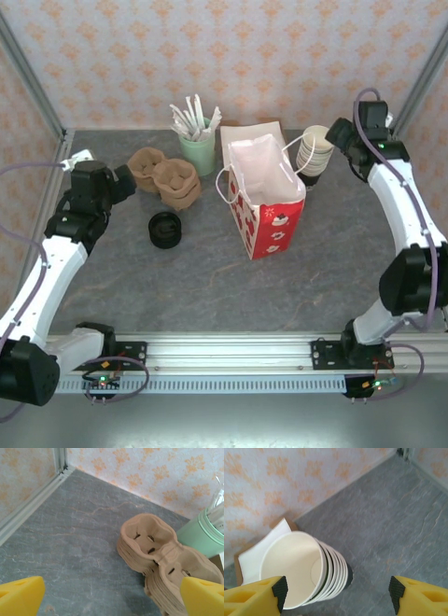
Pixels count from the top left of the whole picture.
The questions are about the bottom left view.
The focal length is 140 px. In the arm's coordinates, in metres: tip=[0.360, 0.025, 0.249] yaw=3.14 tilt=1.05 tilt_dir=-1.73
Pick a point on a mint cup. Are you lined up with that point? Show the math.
Mint cup: pixel (196, 535)
Spot straight below the gripper: (84, 609)
Gap right in the picture: about 0.232 m
Gap up in the picture: about 0.143 m
Picture right, in the arm's axes = (cos(yaw), sin(yaw)) = (cos(3.14), sin(3.14)) = (-1.000, 0.002)
Picture up, in the arm's axes = (-sin(yaw), cos(yaw)) = (-0.002, -1.000)
Move = gap right * picture right + gap up * picture up = 0.232 * (-1.000, 0.002) + 0.143 * (-0.002, -1.000) = (-0.232, -0.143) m
Target = tip + move = (0.360, 0.025) + (-0.232, -0.143) = (0.128, -0.118) m
Distance to move = sqrt((-0.232)^2 + (-0.143)^2) = 0.273 m
Lined up (within 0.02 m)? 0.273 >= 0.02, so no
